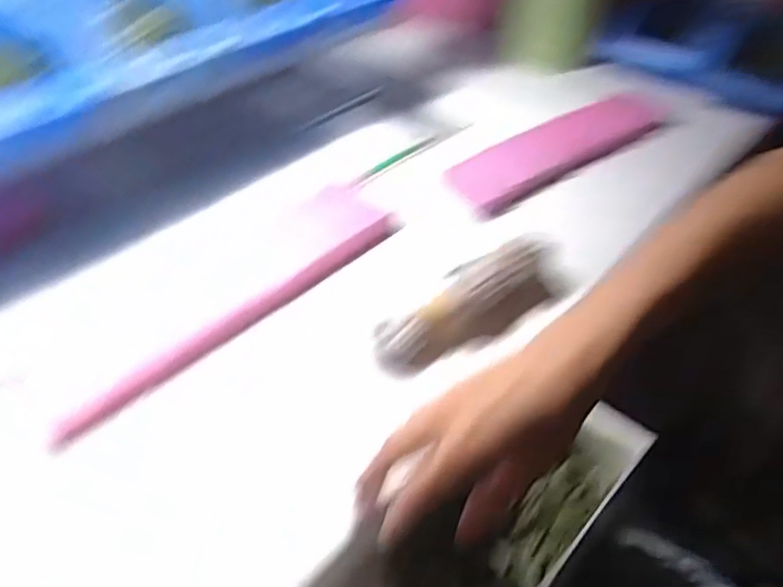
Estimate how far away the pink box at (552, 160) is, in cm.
66.0
